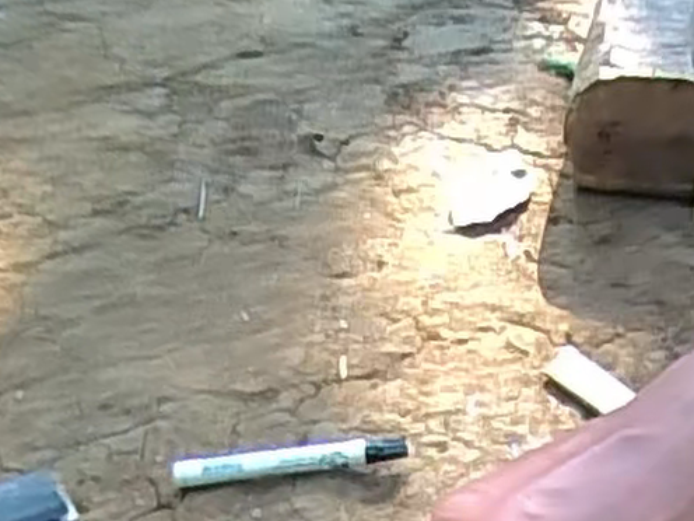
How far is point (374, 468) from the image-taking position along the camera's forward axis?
0.68 meters

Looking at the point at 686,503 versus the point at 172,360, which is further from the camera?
the point at 172,360

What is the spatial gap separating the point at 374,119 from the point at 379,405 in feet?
1.20

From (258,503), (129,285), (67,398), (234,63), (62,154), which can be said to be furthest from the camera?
(234,63)

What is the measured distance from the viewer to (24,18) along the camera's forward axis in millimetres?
1249

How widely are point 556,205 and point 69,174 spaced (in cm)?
43.3

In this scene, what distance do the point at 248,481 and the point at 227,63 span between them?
57.5cm

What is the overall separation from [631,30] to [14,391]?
557 millimetres

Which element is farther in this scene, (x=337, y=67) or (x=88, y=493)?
(x=337, y=67)

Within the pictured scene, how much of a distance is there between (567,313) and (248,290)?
24.8cm

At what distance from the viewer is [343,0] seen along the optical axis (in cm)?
125.5

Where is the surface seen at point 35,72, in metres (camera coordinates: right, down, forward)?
(-0.315, -0.194, 1.156)

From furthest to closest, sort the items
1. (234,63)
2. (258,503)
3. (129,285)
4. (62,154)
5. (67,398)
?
(234,63) → (62,154) → (129,285) → (67,398) → (258,503)

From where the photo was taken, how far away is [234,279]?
868 mm

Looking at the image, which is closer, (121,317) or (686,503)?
(686,503)

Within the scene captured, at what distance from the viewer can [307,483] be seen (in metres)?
0.68

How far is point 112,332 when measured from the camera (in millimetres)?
827

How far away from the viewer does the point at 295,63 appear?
44.56 inches

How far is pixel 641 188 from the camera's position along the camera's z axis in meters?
0.87

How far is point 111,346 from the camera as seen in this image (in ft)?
2.67

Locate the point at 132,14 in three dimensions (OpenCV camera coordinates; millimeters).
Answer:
(-238, -277, 1249)

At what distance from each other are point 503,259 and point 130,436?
0.31 meters

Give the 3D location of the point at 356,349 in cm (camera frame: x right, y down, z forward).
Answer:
(0.8, 6.4, 78.6)
